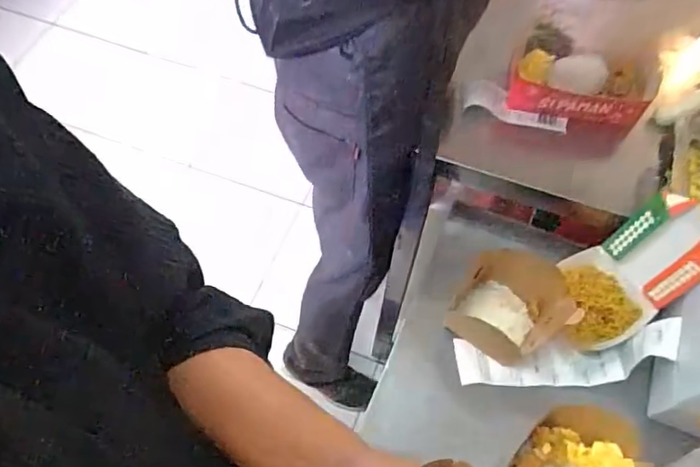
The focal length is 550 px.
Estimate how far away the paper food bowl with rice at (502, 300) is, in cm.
70.2
